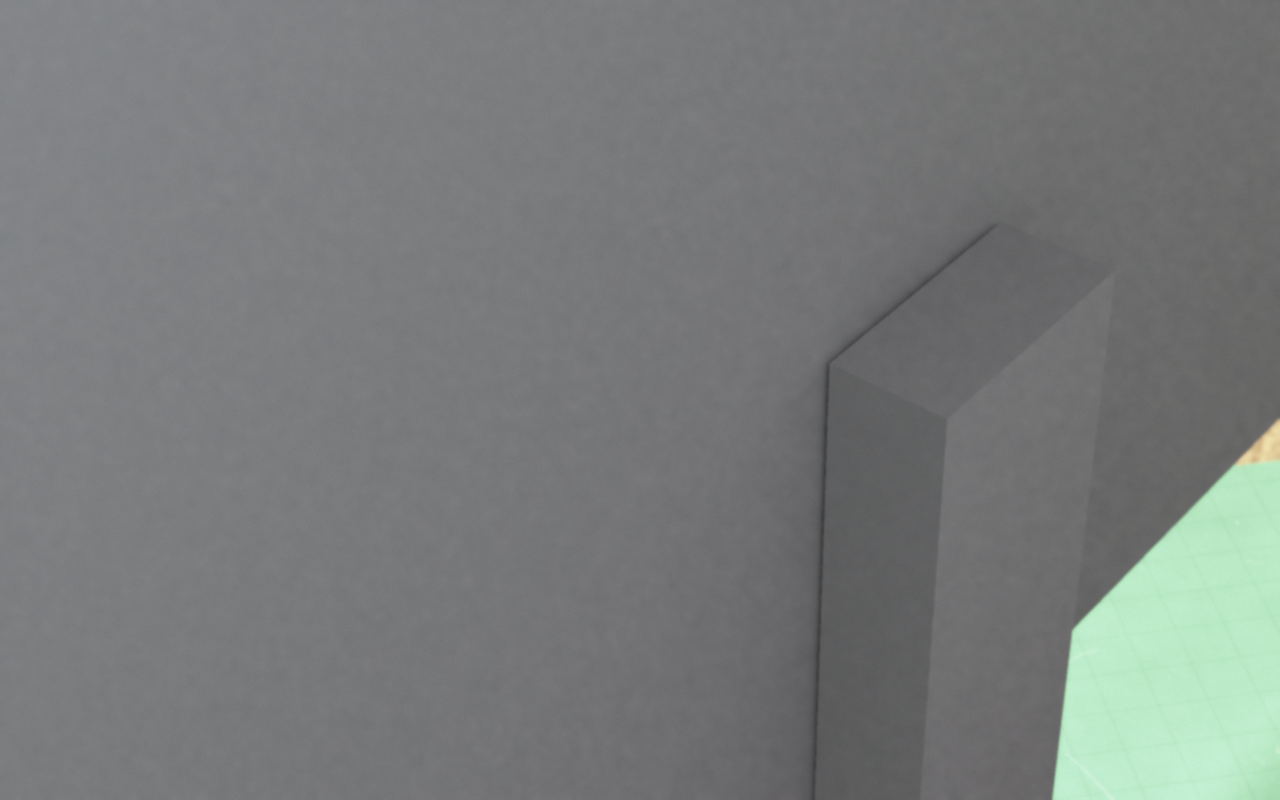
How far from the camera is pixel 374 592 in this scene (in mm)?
377

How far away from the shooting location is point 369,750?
393 mm

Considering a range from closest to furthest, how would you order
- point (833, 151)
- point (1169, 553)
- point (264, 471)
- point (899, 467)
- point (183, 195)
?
point (183, 195), point (264, 471), point (833, 151), point (899, 467), point (1169, 553)

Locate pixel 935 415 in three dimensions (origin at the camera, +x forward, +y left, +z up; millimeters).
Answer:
(447, -51, -3)

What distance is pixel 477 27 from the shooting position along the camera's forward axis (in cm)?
34.4

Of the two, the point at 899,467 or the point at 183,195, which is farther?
the point at 899,467

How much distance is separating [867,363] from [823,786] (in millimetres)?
108

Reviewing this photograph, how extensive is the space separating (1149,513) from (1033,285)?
16.4 centimetres

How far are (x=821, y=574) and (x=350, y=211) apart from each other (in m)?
0.181

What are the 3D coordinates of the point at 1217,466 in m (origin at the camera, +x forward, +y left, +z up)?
(0.650, -0.145, -0.017)

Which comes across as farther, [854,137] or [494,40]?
[854,137]

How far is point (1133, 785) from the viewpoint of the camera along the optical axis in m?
0.755

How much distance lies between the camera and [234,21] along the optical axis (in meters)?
0.307

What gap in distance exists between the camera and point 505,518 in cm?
39.7

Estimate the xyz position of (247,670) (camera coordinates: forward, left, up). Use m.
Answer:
(0.360, 0.054, -0.038)

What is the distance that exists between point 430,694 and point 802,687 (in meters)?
0.125

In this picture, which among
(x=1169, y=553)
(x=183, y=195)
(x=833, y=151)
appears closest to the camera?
(x=183, y=195)

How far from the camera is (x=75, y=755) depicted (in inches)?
13.30

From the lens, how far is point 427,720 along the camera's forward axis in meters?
0.403

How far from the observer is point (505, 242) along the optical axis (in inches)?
14.51

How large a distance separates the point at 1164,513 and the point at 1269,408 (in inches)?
2.06

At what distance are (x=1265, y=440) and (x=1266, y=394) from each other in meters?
0.378

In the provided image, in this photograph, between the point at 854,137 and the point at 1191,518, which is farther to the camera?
the point at 1191,518
